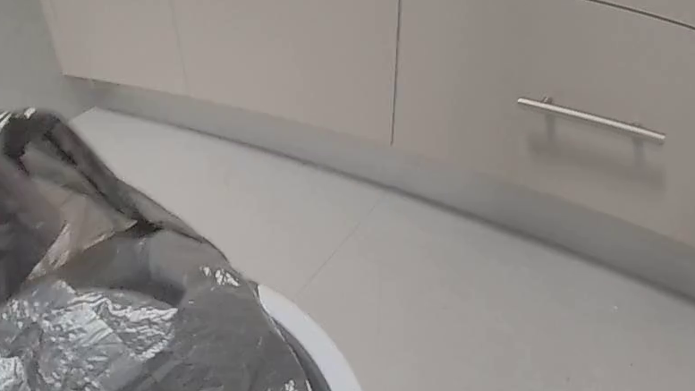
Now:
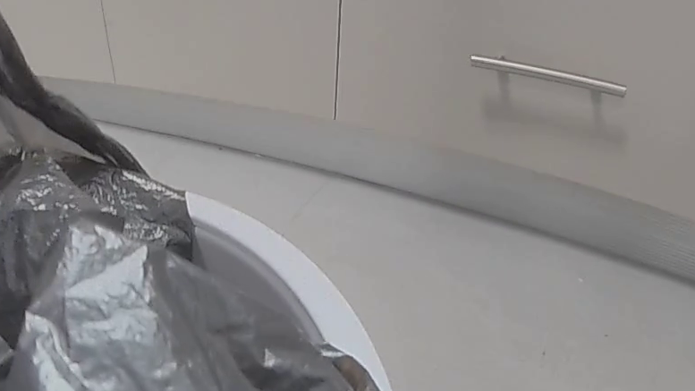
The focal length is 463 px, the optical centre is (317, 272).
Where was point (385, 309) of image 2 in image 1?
[427, 327]
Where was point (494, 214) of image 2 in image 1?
[540, 236]
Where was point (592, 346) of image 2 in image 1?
[616, 375]
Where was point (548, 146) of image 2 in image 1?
[591, 183]
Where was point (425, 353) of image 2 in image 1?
[458, 372]
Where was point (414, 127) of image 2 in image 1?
[465, 157]
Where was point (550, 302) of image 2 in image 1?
[583, 329]
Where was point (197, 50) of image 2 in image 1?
[265, 73]
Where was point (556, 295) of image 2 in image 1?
[590, 322]
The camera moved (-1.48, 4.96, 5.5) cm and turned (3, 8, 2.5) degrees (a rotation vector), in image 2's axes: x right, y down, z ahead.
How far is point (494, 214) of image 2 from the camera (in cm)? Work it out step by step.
In image 1: (540, 236)
Lens distortion: too large to triangulate
Estimated depth ≈ 60.4 cm
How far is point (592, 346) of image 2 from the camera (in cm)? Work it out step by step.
In image 1: (616, 375)
Lens distortion: too large to triangulate
Estimated depth ≈ 44.2 cm
